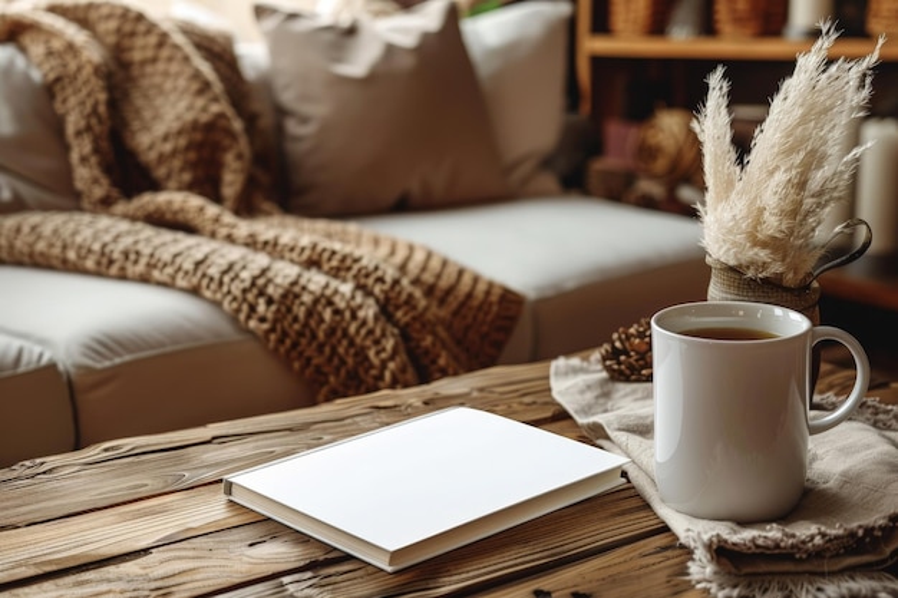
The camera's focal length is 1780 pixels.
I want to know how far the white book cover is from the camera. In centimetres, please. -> Judging by eye, the white book cover is 90.8 centimeters from the camera.
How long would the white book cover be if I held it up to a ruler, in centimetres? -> End to end, the white book cover spans about 20.3 centimeters.
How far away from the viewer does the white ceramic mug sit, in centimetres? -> The distance from the camera to the white ceramic mug is 85.7 centimeters.
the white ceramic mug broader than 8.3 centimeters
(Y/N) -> Y.
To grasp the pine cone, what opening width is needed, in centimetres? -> In reality, the pine cone is 4.1 centimeters wide.
